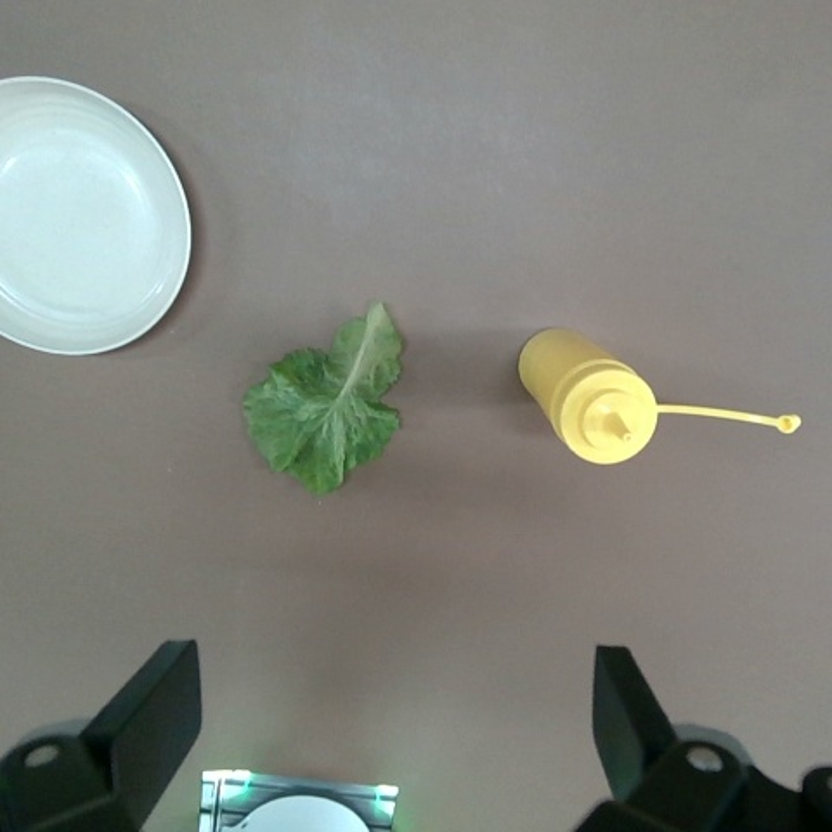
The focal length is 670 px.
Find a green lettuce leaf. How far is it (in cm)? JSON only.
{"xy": [326, 404], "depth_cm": 55.4}
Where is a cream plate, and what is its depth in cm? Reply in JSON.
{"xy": [51, 212], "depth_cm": 51.3}
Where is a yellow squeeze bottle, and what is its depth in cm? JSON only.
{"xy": [583, 396], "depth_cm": 40.9}
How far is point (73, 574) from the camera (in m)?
0.605
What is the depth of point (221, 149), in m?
0.514
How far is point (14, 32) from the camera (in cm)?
48.5
